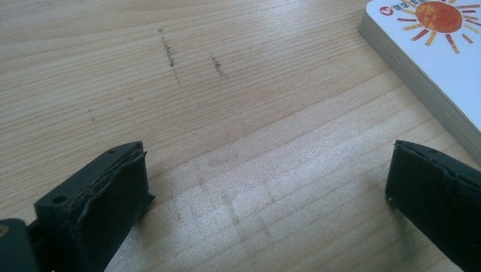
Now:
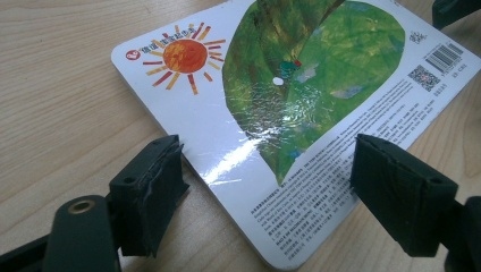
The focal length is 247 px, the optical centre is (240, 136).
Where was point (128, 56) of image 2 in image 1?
[382, 11]
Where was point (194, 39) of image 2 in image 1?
[444, 1]
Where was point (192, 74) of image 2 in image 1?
[449, 34]
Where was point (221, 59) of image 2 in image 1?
[478, 23]
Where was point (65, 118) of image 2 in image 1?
[320, 60]
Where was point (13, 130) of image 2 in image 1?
[282, 64]
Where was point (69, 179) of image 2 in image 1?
[333, 110]
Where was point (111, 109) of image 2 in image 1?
[357, 59]
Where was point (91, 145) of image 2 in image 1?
[346, 86]
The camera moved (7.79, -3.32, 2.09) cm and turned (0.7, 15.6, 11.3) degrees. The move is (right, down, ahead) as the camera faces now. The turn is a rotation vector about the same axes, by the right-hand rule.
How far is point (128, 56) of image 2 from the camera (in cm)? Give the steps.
Same point in image 1: (382, 11)
Lens distortion: small
With the camera's turn undone = (382, 11) rotated by (-0.7, -15.6, -11.3) degrees = (280, 10)
Parallax in x = 280 − 128 = 152 px
Pixels from centre = 280 − 240 = 40 px
Depth = (focal length × move right − pixels from centre × move ahead) ÷ parallax = (247 × 7.79 − 40 × 2.09) ÷ 152 = (1924.13 − 83.6) ÷ 152 = 1840.53 ÷ 152 = 12.1 cm
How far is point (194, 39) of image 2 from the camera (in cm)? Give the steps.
Same point in image 1: (444, 1)
Lens distortion: small
With the camera's turn undone = (444, 1) rotated by (-0.7, -15.6, -11.3) degrees = (325, -2)
Parallax in x = 325 − 194 = 131 px
Pixels from centre = 325 − 240 = 85 px
Depth = (focal length × move right − pixels from centre × move ahead) ÷ parallax = (247 × 7.79 − 85 × 2.09) ÷ 131 = (1924.13 − 177.65) ÷ 131 = 1746.48 ÷ 131 = 13.3 cm
